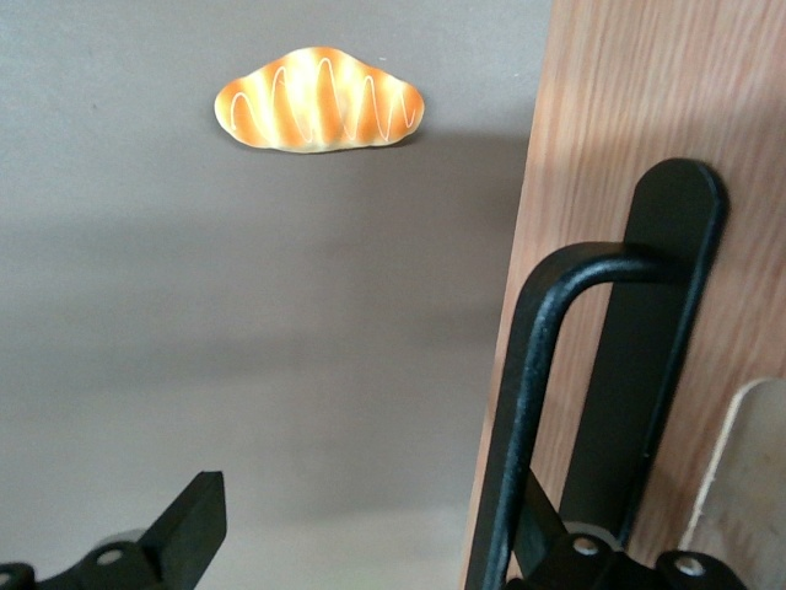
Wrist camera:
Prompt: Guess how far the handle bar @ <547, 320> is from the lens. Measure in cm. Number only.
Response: 11.0

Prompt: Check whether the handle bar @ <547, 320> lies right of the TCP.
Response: yes

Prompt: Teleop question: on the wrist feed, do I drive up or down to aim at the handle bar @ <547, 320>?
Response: up

